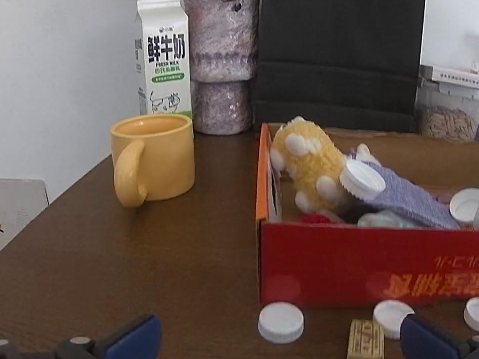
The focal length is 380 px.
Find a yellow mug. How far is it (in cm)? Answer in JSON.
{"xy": [151, 148], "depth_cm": 36.5}
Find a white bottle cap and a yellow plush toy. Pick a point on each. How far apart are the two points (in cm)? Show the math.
White bottle cap: at (279, 319), depth ≈ 24.1 cm
Yellow plush toy: at (301, 148), depth ≈ 34.4 cm
Gap in the image plane ≈ 13.4 cm
Depth gap = 34.4 - 24.1 = 10.3 cm
Straight-line distance = sqrt(gap in the image plane^2 + depth gap^2) = sqrt(13.4^2 + 10.3^2) = 16.9 cm
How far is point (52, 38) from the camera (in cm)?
63.8
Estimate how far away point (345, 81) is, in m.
0.55
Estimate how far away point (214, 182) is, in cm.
44.6
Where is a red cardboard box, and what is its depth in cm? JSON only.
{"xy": [307, 264], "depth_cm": 23.8}
